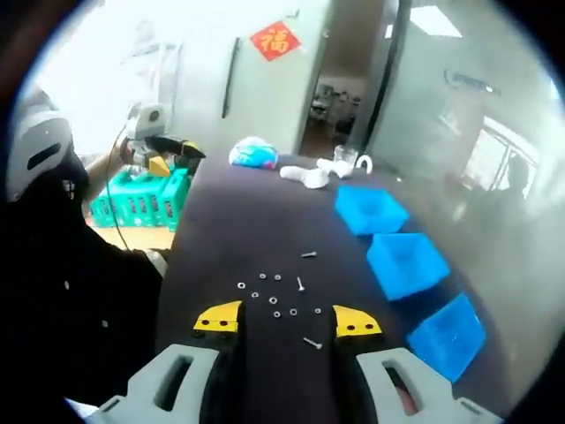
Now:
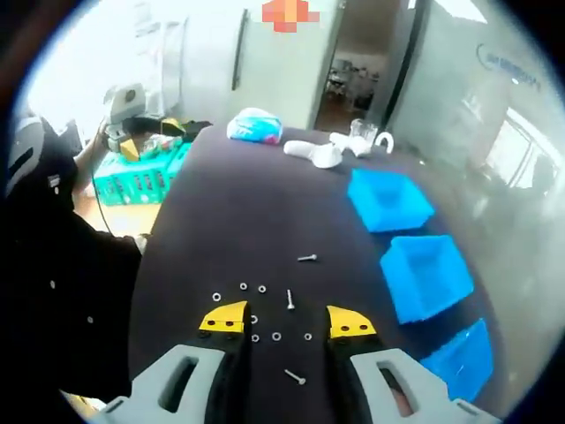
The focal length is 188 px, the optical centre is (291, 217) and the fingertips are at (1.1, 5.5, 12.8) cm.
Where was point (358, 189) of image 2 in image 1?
[344, 202]
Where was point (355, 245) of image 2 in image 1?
[344, 246]
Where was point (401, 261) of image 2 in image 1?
[384, 254]
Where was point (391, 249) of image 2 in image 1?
[374, 244]
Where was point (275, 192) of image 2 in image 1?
[275, 208]
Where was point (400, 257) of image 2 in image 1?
[382, 250]
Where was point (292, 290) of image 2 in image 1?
[301, 279]
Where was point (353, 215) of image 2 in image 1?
[341, 223]
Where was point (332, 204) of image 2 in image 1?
[322, 216]
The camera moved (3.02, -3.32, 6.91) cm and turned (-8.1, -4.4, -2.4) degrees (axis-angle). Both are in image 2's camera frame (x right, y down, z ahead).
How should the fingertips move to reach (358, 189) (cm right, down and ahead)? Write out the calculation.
In image 1: (344, 202)
Lens distortion: too large to triangulate
Depth by eye ≈ 32.4 cm
Right of the camera ≈ 12.2 cm
Down from the camera ≈ -5.2 cm
Offset = (right, down, depth) − fingertips = (12.2, -5.2, 32.4) − (1.1, 5.5, 12.8) = (11.1, -10.7, 19.6) cm
Would the fingertips close on that exact spot? no
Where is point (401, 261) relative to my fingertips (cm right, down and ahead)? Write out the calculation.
In image 1: (384, 254)
Lens distortion: too large to triangulate
Depth by eye ≈ 21.1 cm
Right of the camera ≈ 14.3 cm
Down from the camera ≈ 5.8 cm
Offset = (right, down, depth) − fingertips = (14.3, 5.8, 21.1) − (1.1, 5.5, 12.8) = (13.2, 0.3, 8.3) cm
Would the fingertips close on that exact spot? no
